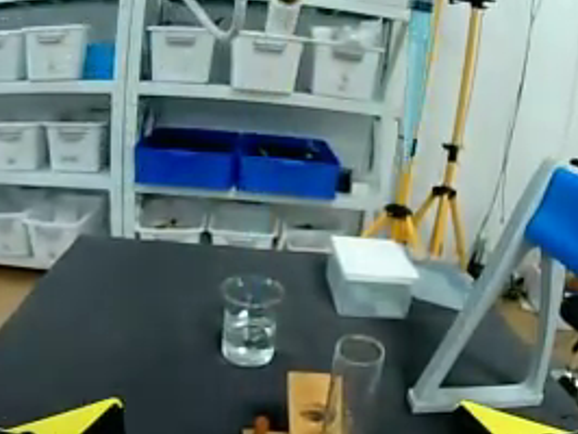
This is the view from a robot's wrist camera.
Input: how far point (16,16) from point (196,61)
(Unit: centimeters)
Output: 117.7 cm
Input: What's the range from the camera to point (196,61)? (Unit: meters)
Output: 1.771 m
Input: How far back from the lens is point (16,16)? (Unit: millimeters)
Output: 1961 mm
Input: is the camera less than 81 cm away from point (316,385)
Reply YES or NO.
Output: YES
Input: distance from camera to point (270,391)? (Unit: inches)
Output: 17.4 in
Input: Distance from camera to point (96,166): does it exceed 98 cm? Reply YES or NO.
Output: YES
